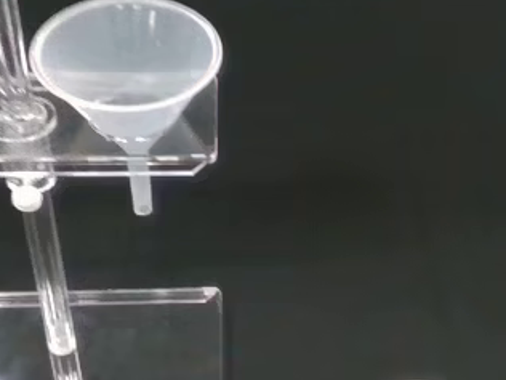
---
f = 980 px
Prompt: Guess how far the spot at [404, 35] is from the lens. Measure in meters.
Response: 0.904 meters

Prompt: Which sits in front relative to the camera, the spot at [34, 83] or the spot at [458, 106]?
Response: The spot at [34, 83]

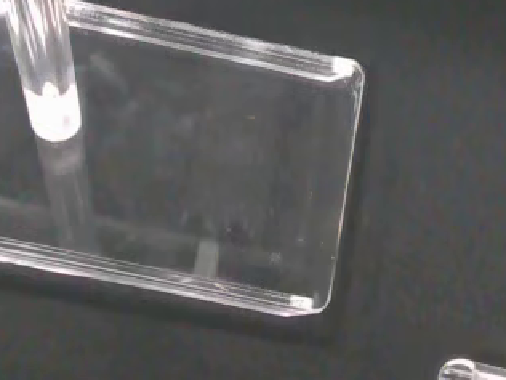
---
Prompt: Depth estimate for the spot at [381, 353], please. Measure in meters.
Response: 0.310 meters

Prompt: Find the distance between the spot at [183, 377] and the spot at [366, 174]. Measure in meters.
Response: 0.094 meters

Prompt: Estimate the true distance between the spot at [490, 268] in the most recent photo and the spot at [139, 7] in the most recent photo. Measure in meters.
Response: 0.153 meters

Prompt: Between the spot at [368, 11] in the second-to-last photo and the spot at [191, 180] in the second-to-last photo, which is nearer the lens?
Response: The spot at [191, 180] in the second-to-last photo

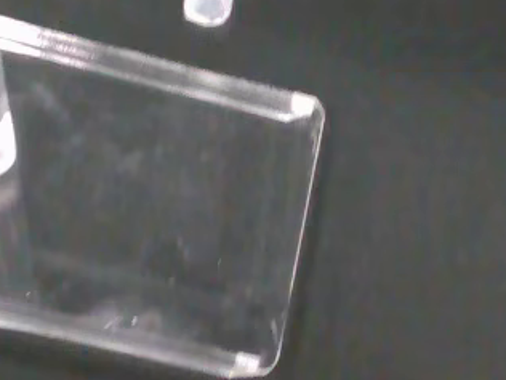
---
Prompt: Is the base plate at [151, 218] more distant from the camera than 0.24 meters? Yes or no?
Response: Yes

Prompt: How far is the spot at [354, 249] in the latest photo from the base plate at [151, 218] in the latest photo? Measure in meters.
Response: 0.066 meters

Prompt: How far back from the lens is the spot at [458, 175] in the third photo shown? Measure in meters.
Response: 0.332 meters

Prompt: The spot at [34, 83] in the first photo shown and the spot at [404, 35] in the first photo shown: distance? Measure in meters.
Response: 0.481 meters

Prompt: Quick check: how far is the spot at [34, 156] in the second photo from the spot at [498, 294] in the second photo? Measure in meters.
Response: 0.160 meters

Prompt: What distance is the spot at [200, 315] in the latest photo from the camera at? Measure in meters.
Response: 0.298 meters

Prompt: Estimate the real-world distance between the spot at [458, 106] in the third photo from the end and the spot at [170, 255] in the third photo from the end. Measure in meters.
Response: 0.295 meters

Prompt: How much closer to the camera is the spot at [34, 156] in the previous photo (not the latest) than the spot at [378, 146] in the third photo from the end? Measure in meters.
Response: 0.455 meters

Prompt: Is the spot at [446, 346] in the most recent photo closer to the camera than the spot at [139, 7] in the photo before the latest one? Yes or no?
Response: Yes

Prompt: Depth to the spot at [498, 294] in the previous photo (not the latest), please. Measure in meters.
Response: 0.322 meters

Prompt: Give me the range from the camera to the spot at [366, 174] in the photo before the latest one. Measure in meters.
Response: 0.335 meters

